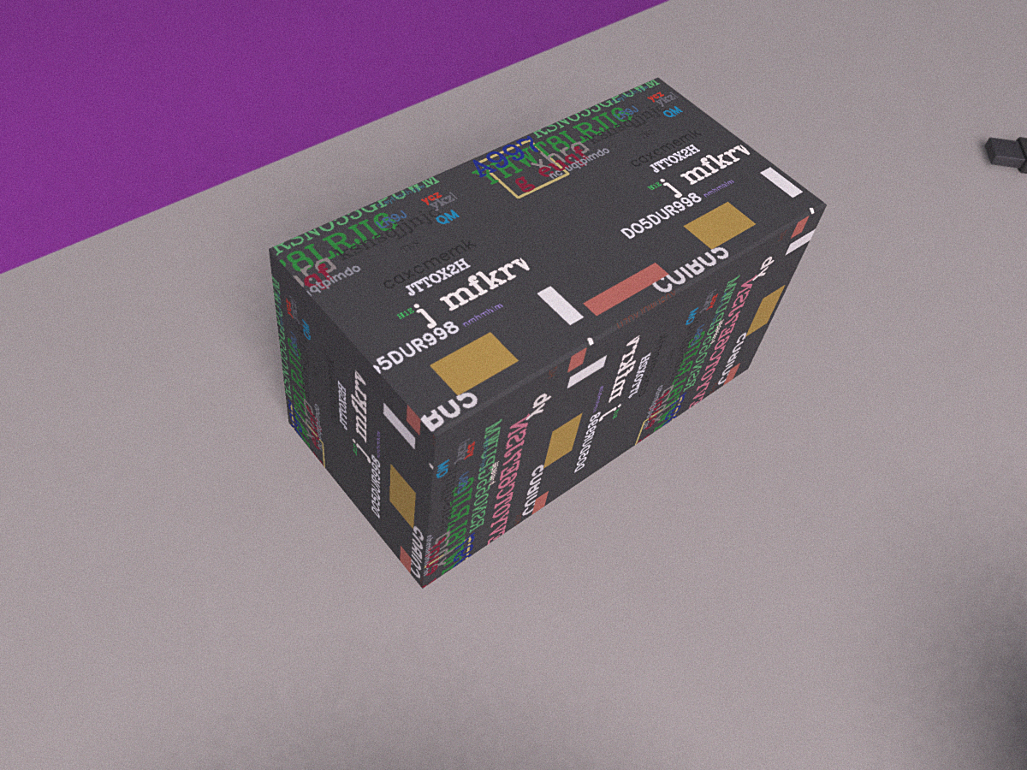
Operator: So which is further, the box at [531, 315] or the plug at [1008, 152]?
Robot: The plug.
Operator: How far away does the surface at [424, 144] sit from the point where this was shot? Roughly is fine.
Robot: About 36 cm.
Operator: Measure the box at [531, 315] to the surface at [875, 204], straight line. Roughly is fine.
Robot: About 21 cm.
